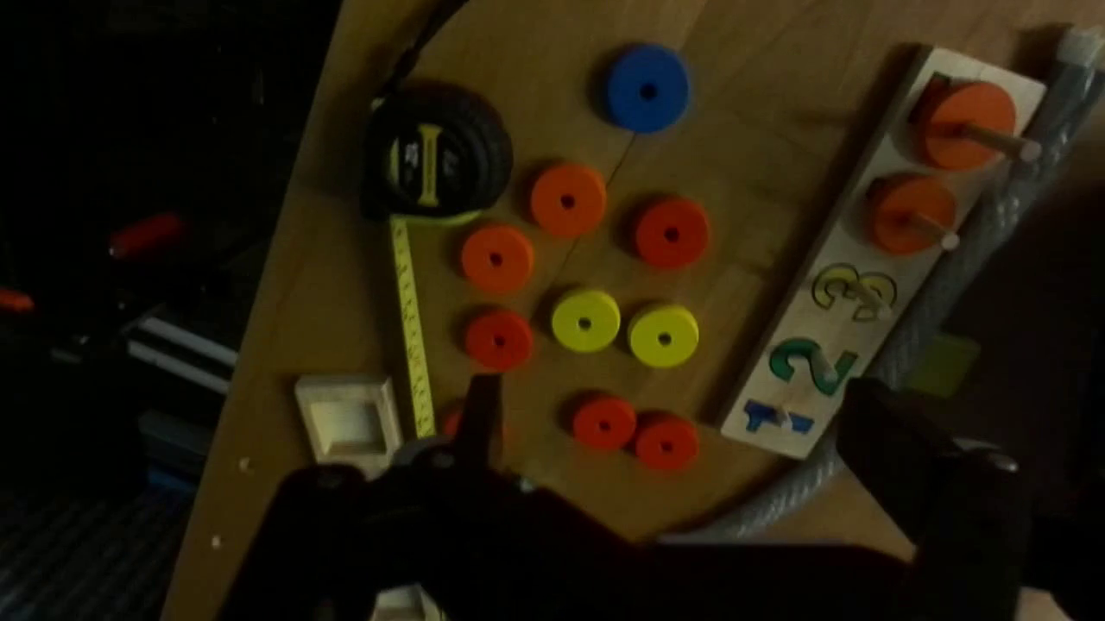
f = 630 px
**What would you say the width of the blue disc is (centimetres)?**
~3.6 cm

